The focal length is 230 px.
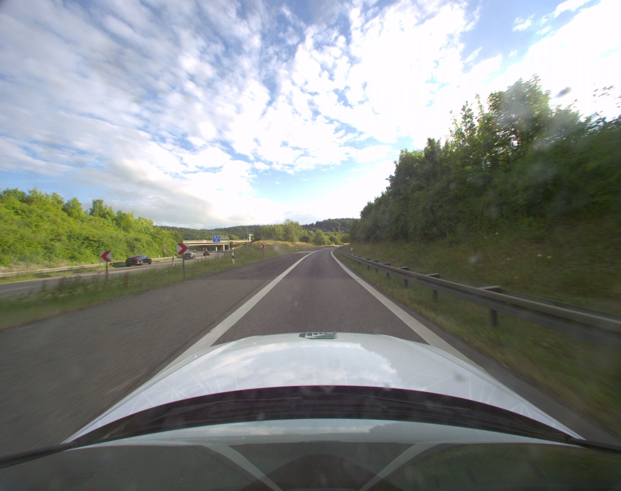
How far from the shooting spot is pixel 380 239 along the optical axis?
100 feet

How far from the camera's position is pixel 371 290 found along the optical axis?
306 inches

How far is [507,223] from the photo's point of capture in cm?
1094

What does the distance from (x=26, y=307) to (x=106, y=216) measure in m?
70.0

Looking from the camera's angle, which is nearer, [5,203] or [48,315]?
[48,315]

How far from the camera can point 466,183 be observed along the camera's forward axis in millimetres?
15554

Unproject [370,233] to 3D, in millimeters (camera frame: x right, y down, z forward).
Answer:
(8152, -1554, 33681)

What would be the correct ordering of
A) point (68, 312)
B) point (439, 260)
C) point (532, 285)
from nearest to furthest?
1. point (68, 312)
2. point (532, 285)
3. point (439, 260)

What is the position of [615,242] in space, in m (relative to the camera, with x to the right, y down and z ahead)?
(8.39, -0.03, 6.49)

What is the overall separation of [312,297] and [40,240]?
134ft

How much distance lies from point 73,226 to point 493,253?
57.7 meters

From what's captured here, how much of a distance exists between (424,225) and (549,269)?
976cm

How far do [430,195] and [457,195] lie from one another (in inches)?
77.3

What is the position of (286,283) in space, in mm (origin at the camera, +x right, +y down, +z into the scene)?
(-1118, 1555, 9193)

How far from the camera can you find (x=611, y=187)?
6.97m

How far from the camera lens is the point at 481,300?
13.3ft

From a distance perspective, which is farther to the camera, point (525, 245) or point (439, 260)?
point (439, 260)

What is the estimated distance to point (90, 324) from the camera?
4.77m

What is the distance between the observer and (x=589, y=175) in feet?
28.5

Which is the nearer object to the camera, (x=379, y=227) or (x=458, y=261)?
(x=458, y=261)

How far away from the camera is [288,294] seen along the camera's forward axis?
728cm

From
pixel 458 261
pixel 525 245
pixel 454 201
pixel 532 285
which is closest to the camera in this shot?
pixel 532 285

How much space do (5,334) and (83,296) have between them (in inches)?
140
